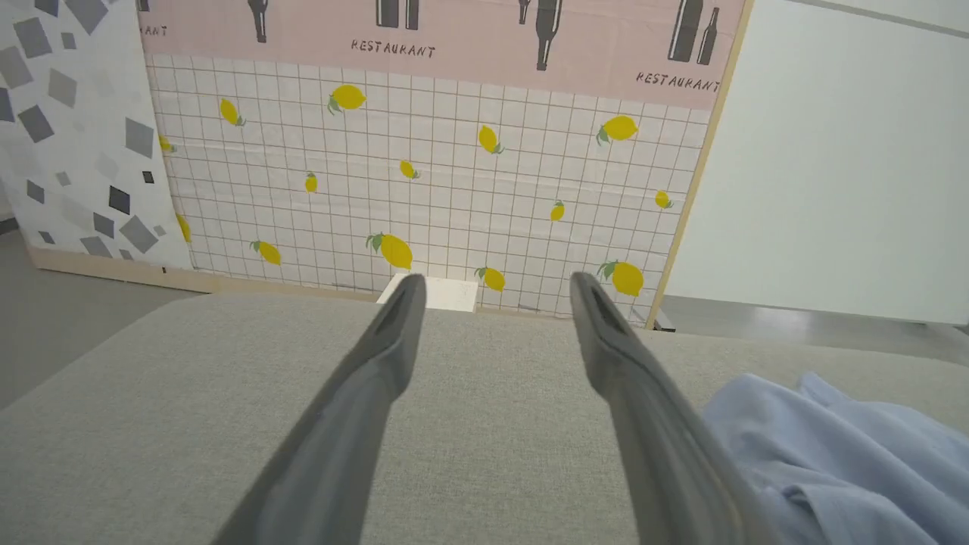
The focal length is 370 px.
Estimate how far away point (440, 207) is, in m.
0.896
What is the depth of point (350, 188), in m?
0.889
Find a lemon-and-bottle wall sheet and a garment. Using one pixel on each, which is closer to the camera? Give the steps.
Lemon-and-bottle wall sheet: at (459, 205), depth ≈ 89.2 cm
Garment: at (852, 466), depth ≈ 20.7 cm
Depths: 20.7 < 89.2
Answer: garment
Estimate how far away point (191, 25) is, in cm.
75.3
